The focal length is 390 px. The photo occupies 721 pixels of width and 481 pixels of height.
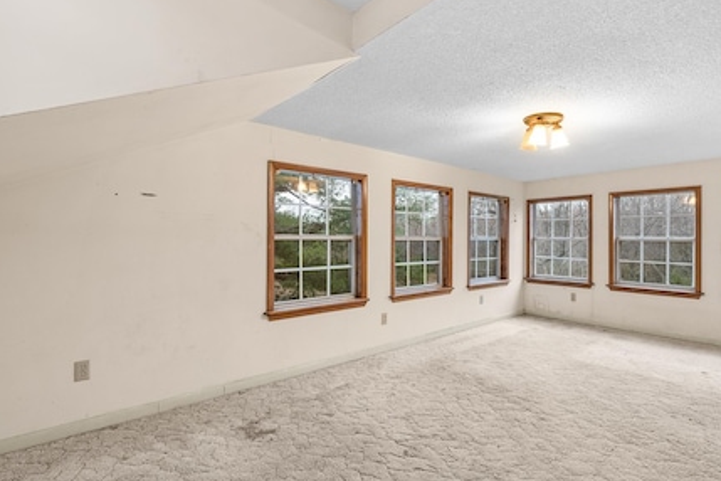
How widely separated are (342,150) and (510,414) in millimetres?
2875

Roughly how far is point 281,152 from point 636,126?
3.18 meters

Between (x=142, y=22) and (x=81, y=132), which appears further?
(x=81, y=132)

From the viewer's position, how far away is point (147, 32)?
1540 mm

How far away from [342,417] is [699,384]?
306 cm

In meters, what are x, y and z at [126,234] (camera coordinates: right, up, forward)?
(-1.59, 0.05, 3.05)

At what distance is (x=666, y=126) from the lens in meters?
3.08

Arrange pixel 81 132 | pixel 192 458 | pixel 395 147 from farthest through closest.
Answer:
pixel 395 147, pixel 192 458, pixel 81 132

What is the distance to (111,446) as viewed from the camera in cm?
267

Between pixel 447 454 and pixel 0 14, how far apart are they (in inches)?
106

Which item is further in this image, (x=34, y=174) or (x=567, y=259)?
(x=567, y=259)

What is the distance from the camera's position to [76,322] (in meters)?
2.87

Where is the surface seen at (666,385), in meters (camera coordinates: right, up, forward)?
(2.64, -1.25, 3.05)

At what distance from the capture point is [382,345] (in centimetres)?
444

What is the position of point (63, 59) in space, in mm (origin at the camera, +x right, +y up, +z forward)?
(-933, 585, 1413)

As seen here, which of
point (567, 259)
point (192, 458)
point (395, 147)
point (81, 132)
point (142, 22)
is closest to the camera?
point (142, 22)

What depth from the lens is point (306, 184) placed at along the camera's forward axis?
13.3 ft

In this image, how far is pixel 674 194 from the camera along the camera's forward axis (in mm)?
4480

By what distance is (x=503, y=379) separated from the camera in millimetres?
3432

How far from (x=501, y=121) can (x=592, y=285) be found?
3357mm

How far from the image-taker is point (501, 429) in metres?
2.55

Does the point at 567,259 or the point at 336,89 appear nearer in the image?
the point at 336,89

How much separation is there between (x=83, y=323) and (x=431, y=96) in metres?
2.78
